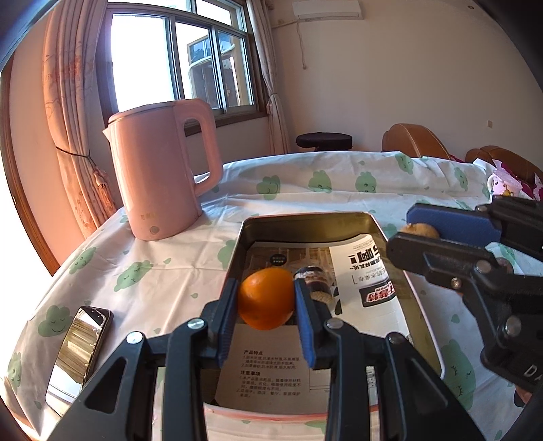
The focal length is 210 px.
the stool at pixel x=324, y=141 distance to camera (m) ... 1.825
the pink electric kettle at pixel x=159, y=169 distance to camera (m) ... 0.273
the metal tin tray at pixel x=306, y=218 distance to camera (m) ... 0.234
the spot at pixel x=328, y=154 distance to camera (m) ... 0.395
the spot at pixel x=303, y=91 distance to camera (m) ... 2.034
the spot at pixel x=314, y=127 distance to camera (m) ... 2.242
